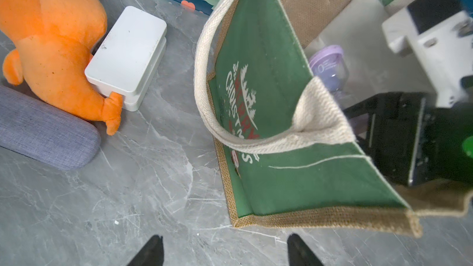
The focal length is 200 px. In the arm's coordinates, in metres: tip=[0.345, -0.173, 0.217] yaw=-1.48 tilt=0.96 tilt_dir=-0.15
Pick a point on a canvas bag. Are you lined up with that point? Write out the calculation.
Canvas bag: pixel (301, 178)
Spot straight below the gripper: (180, 236)
Gap right in the image ≈ 0.069 m
Gap up in the image ≈ 0.040 m
Image right, in the arm's axes = (cos(yaw), sin(yaw)) = (cos(-1.48), sin(-1.48)) = (0.091, -0.996)
Image up, in the arm's axes = (-sin(yaw), cos(yaw)) = (0.996, 0.091)
Move = gap right × image right + gap up × image up = 0.069 × (0.091, -0.996) + 0.040 × (0.996, 0.091) = (0.046, -0.065) m
Goal = tip + move = (0.345, -0.173) + (0.046, -0.065) = (0.391, -0.238) m
Length of the move = √(0.046² + (-0.065)²) = 0.080 m
Lined up (within 0.02 m)? 0.080 ≥ 0.02, so no
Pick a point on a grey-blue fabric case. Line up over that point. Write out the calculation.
Grey-blue fabric case: pixel (4, 117)
Spot straight below the gripper: (180, 236)
Gap right in the image ≈ -0.214 m
Gap up in the image ≈ 0.115 m
Image right, in the arm's axes = (cos(yaw), sin(yaw)) = (cos(-1.48), sin(-1.48)) = (0.091, -0.996)
Image up, in the arm's axes = (-sin(yaw), cos(yaw)) = (0.996, 0.091)
Move = gap right × image right + gap up × image up = -0.214 × (0.091, -0.996) + 0.115 × (0.996, 0.091) = (0.095, 0.224) m
Goal = tip + move = (0.345, -0.173) + (0.095, 0.224) = (0.440, 0.051) m
Length of the move = √(0.095² + 0.224²) = 0.243 m
Lined up to begin with (within 0.02 m)? 0.243 ≥ 0.02, so no
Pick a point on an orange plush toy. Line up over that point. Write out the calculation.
Orange plush toy: pixel (42, 4)
Spot straight below the gripper: (180, 236)
Gap right in the image ≈ -0.198 m
Gap up in the image ≈ 0.233 m
Image right, in the arm's axes = (cos(yaw), sin(yaw)) = (cos(-1.48), sin(-1.48)) = (0.091, -0.996)
Image up, in the arm's axes = (-sin(yaw), cos(yaw)) = (0.996, 0.091)
Move = gap right × image right + gap up × image up = -0.198 × (0.091, -0.996) + 0.233 × (0.996, 0.091) = (0.214, 0.218) m
Goal = tip + move = (0.345, -0.173) + (0.214, 0.218) = (0.559, 0.045) m
Length of the move = √(0.214² + 0.218²) = 0.305 m
Lined up to begin with (within 0.02 m)? 0.305 ≥ 0.02, so no
